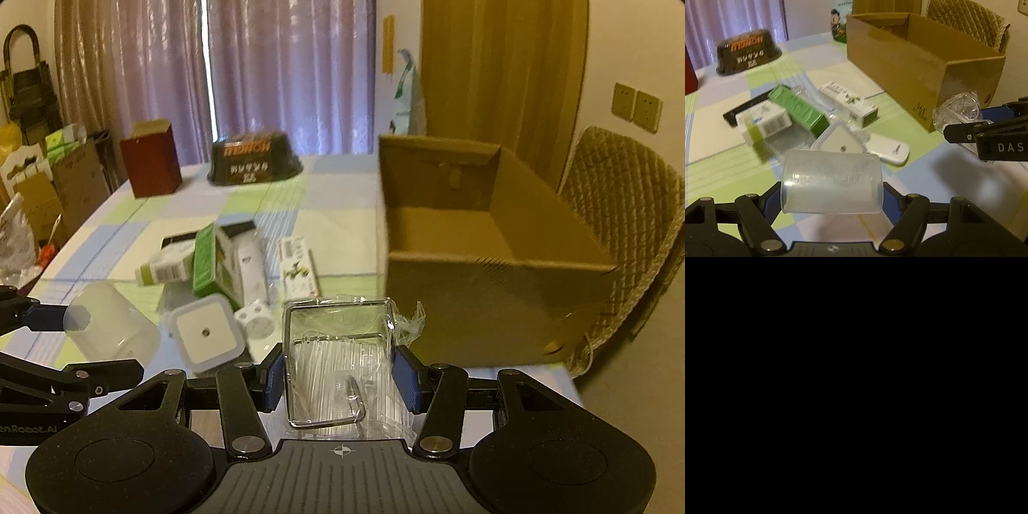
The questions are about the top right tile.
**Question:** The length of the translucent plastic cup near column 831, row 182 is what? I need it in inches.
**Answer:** 2.7 in

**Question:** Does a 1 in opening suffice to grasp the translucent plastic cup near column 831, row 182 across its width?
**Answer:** no

